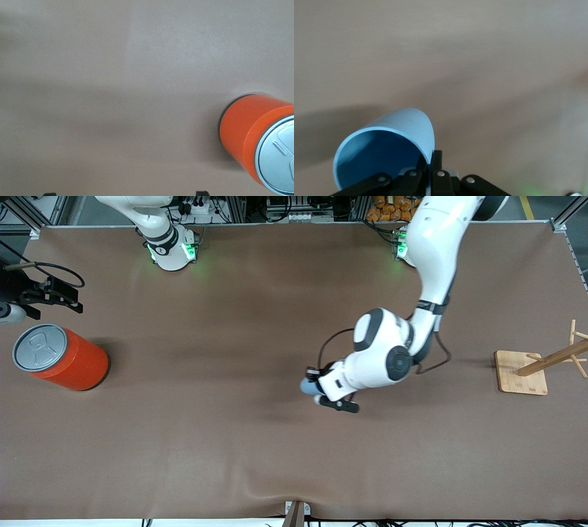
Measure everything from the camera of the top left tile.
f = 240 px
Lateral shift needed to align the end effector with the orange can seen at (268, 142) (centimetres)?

Right: 24.3 cm.

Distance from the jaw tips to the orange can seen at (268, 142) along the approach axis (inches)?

10.1 in.

